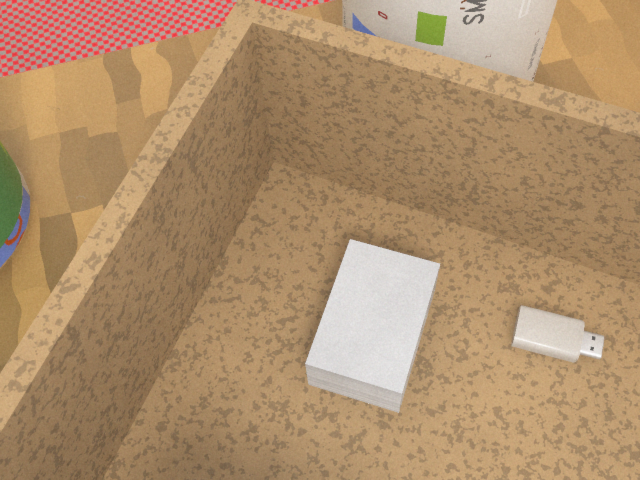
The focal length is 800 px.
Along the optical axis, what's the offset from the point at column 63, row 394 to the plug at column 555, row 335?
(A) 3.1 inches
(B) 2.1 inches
B
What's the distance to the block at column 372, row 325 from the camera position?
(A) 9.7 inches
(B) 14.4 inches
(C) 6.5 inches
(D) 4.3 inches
A
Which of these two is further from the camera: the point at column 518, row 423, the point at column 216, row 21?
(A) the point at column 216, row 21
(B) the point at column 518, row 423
A
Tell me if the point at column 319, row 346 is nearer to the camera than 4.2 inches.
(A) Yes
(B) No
B
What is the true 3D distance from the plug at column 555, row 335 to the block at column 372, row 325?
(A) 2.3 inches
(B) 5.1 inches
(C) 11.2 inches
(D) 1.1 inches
A
